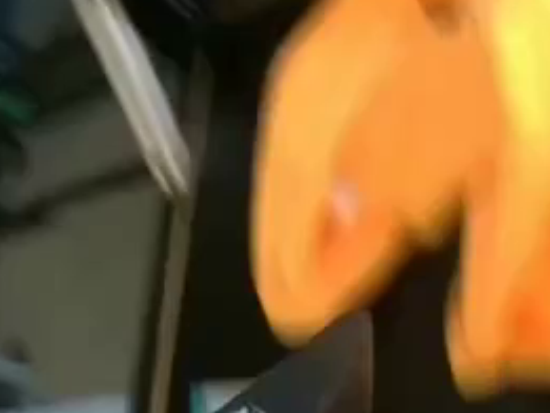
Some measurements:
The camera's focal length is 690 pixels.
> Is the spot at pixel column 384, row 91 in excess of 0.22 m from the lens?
yep
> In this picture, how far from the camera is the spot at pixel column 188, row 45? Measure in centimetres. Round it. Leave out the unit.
52
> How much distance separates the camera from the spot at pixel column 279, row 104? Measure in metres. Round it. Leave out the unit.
0.42
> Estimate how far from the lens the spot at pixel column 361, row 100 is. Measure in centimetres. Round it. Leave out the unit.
38
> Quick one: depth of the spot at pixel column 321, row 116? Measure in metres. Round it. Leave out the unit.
0.39
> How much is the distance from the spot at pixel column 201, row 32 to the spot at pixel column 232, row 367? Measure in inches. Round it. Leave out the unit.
10
